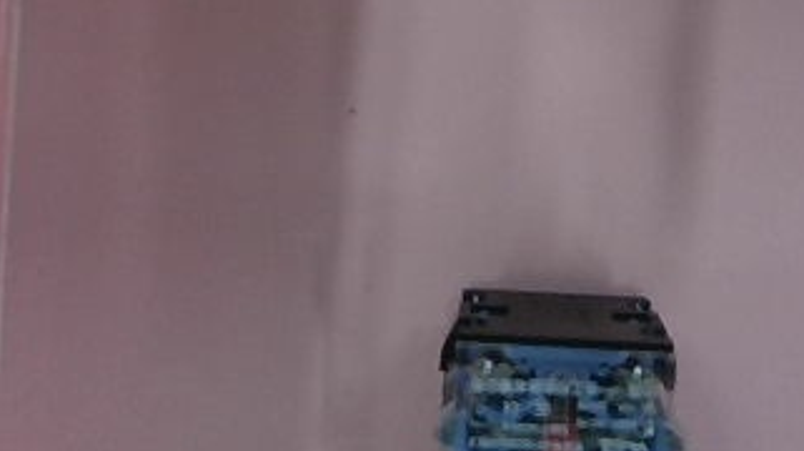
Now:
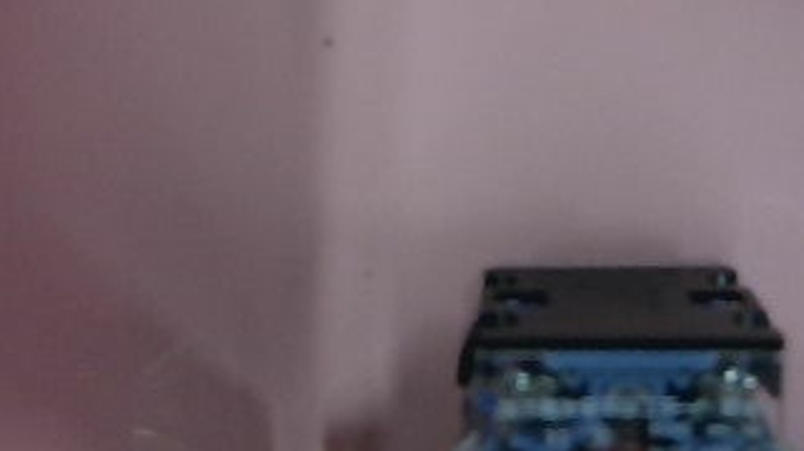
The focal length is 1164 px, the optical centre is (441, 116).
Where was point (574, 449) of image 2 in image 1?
[523, 417]
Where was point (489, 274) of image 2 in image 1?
[466, 292]
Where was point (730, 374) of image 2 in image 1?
[636, 369]
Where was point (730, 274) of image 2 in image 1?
[645, 302]
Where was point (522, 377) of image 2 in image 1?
[487, 363]
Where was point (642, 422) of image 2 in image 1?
[572, 399]
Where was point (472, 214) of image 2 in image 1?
[454, 246]
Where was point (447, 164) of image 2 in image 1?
[437, 207]
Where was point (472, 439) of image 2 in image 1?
[449, 407]
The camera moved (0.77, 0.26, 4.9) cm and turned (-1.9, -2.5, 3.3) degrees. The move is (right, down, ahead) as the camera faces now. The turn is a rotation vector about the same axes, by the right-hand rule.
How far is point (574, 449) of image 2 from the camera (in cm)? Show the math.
Match in image 1: (523, 417)
Lens distortion: small
Without the rotation = (523, 417) rotated by (1.9, 2.5, -3.3) degrees = (589, 371)
Shift in y = 371 − 449 = -78 px
Pixels from centre = 371 − 116 = 255 px
Depth = (focal length × move down − pixels from centre × move ahead) / shift = (1164 × 0.26 − 255 × 4.9) / (-78) = (302.64 − 1249.5) / (-78) = -946.86 / (-78) = 12.1 cm
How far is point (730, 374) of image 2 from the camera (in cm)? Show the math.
Match in image 1: (636, 369)
Lens distortion: small
Without the rotation = (636, 369) rotated by (1.9, 2.5, -3.3) degrees = (700, 318)
Shift in y = 318 − 374 = -56 px
Pixels from centre = 318 − 116 = 202 px
Depth = (focal length × move down − pixels from centre × move ahead) / shift = (1164 × 0.26 − 202 × 4.9) / (-56) = (302.64 − 989.8) / (-56) = -687.16 / (-56) = 12.3 cm
